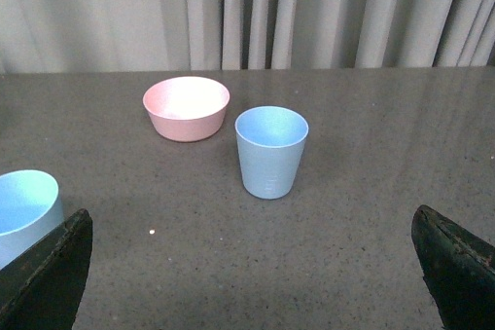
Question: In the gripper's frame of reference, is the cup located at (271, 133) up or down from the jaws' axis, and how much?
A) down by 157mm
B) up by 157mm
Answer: A)

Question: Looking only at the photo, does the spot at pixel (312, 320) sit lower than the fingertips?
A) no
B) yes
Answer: B)

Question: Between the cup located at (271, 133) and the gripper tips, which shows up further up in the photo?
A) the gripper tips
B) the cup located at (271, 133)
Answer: B)

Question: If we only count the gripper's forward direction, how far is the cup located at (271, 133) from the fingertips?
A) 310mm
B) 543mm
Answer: A)

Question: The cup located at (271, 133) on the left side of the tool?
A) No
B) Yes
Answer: A)

